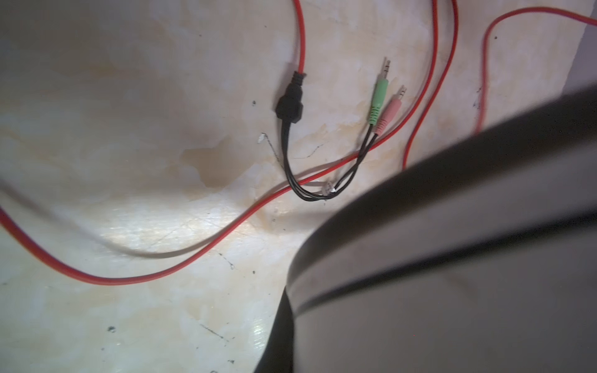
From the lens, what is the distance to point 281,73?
0.135 m

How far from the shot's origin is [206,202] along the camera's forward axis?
0.442 feet

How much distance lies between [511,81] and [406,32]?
21.6 centimetres

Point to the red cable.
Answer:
(179, 267)

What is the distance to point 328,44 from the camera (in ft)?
0.475

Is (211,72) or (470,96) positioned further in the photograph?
(470,96)

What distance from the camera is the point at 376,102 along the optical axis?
173 millimetres

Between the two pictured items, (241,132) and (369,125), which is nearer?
(241,132)

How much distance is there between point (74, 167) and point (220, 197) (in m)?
0.070

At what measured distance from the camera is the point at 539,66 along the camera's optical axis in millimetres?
302

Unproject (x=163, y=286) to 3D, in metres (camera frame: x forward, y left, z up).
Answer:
(0.136, 0.090, -0.066)

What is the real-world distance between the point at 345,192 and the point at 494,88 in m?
0.242

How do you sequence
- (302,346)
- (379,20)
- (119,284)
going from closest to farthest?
(302,346) → (119,284) → (379,20)

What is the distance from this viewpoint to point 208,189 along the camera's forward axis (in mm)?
133

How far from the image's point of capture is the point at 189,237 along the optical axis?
0.135 metres

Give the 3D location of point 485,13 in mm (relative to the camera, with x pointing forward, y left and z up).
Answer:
(214, -190, 158)

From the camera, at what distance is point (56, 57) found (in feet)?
0.293

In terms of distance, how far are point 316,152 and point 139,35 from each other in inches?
4.65
